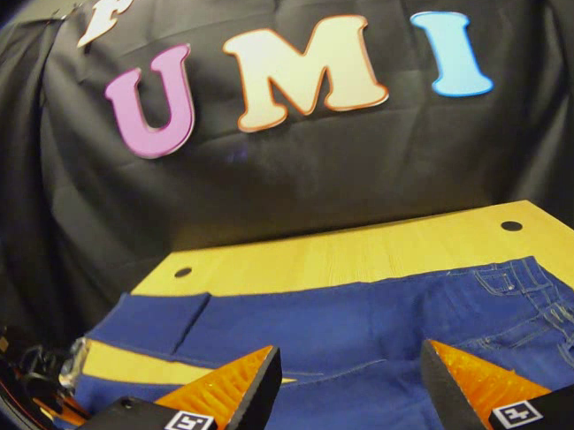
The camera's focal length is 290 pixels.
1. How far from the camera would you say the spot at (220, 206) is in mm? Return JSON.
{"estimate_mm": 791}
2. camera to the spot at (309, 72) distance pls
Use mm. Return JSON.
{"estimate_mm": 616}
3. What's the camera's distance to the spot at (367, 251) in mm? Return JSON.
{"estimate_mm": 632}
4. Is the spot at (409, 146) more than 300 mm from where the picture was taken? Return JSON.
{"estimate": true}
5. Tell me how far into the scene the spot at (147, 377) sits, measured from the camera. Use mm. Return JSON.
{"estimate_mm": 390}
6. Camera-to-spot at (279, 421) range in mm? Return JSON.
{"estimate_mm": 256}
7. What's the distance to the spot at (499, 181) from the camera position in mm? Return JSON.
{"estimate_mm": 652}
